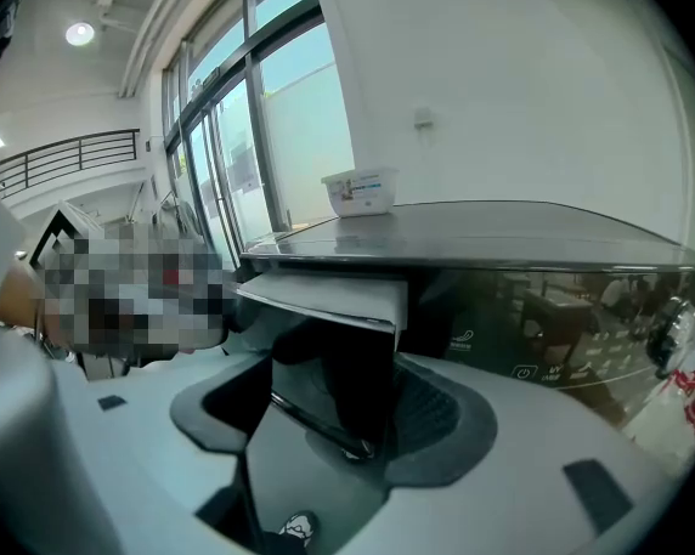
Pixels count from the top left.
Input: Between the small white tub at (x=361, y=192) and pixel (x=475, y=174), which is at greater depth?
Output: Pixel (x=475, y=174).
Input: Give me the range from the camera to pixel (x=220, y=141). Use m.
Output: Approx. 1.489 m.
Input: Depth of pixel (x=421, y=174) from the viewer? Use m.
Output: Approx. 0.776 m.
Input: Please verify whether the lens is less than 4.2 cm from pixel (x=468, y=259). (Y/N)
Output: N.
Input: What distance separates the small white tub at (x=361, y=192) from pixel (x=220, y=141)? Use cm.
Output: Approx. 232.2 cm.
